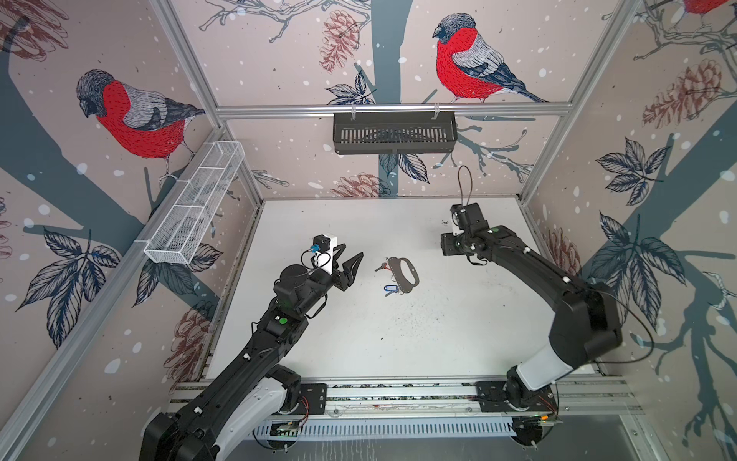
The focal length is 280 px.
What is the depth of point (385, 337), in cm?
85.9
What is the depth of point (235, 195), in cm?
113.4
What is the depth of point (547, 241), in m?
1.114
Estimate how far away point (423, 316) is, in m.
0.901
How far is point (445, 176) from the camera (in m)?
1.222
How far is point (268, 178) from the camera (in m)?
1.225
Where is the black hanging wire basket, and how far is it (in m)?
(375, 133), 1.107 m
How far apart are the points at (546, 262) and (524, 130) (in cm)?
69.9
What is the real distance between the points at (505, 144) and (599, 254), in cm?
50.3
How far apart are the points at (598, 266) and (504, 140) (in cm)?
53.7
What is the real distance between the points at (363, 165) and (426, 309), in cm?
62.5
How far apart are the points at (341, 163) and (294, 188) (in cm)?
25.9
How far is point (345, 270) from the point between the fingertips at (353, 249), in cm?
8.4
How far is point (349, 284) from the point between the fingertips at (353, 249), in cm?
9.6
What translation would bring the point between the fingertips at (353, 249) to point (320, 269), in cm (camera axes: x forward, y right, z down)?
-7.4, -7.2, 3.9
